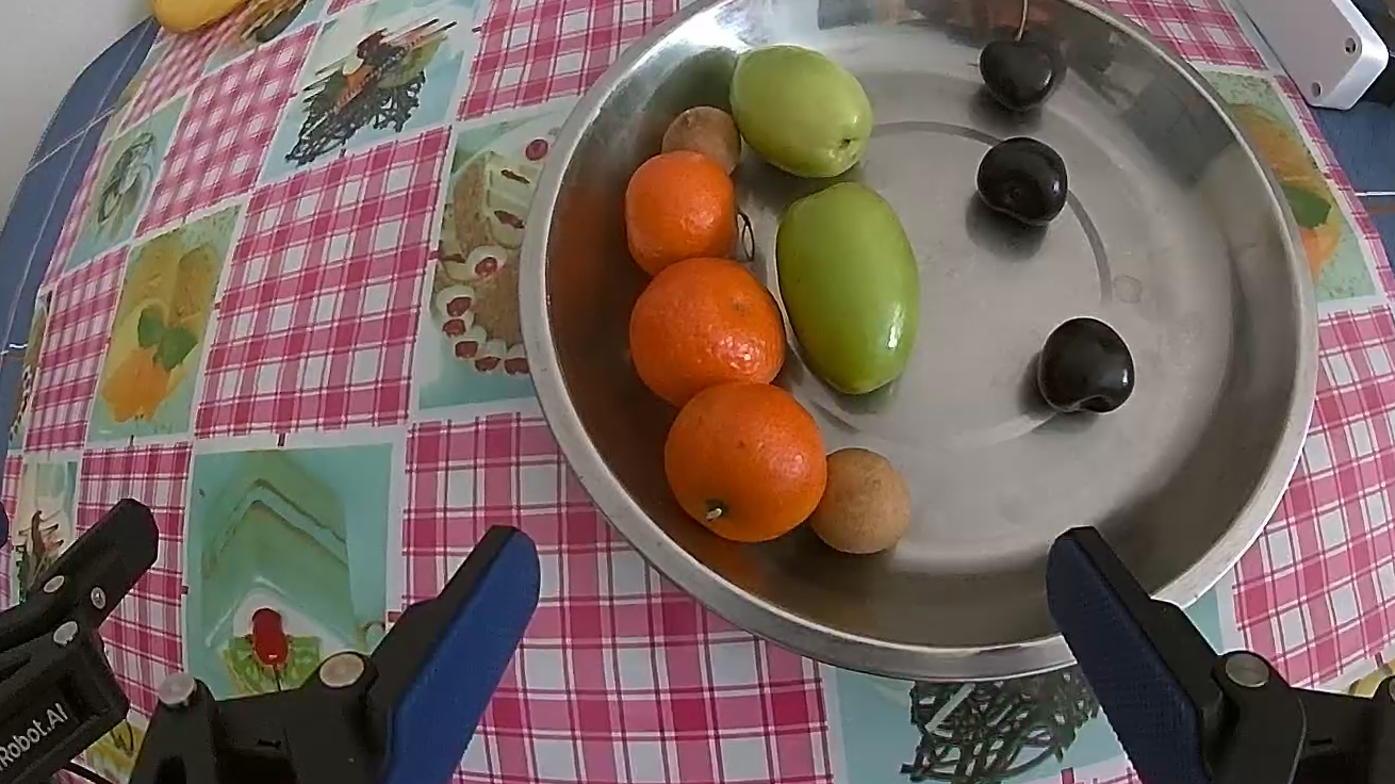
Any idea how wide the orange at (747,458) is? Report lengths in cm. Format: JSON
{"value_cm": 3.5}

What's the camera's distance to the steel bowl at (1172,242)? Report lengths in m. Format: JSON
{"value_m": 0.188}

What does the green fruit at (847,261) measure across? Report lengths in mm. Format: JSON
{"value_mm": 34}

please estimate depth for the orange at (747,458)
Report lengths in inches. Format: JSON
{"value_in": 5.2}

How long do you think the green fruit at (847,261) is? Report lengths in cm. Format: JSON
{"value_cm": 5.2}

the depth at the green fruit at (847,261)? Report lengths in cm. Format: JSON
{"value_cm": 15.6}

